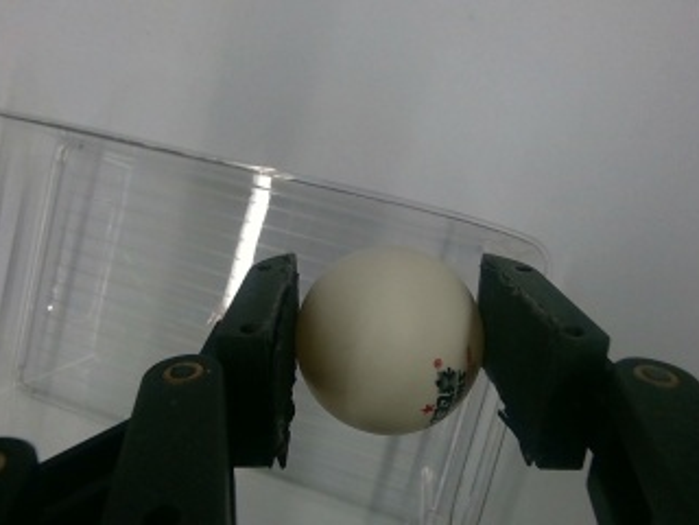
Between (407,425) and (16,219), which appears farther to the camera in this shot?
(16,219)

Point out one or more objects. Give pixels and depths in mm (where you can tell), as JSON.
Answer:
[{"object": "clear bin", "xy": [103, 252]}, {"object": "white ball", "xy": [387, 340], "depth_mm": 76}]

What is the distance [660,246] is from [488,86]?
112mm

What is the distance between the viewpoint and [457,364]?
79 millimetres

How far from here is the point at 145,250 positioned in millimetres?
268

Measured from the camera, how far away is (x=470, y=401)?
0.244 metres

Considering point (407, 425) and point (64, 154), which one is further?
point (64, 154)

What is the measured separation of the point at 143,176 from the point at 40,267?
0.088 m

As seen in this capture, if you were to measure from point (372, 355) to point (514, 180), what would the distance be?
0.184 metres

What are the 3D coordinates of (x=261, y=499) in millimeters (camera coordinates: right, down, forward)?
(-50, 134, 267)

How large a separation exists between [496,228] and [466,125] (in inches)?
2.10

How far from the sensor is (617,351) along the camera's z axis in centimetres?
23.0

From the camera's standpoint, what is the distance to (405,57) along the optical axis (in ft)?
0.784

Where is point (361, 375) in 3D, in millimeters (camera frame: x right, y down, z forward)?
(2, 18, 77)

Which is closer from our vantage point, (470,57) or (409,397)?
(409,397)

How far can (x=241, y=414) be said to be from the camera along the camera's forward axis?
0.237 feet

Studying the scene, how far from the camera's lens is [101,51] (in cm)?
26.7

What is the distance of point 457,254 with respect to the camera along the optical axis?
23.9 centimetres
